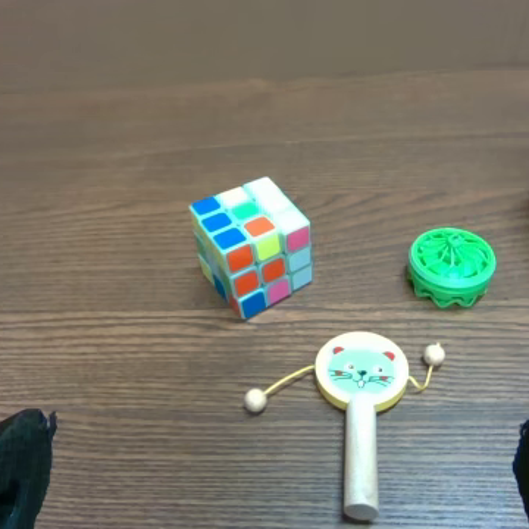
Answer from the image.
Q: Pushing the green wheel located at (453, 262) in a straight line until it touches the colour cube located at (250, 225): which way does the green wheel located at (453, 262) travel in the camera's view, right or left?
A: left
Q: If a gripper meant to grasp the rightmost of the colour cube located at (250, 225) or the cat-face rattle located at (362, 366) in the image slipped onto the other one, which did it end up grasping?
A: the colour cube
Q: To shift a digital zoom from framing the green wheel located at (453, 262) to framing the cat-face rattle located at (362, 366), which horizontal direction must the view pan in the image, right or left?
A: left
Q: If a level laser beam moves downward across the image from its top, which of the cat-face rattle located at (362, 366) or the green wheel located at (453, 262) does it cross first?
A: the green wheel
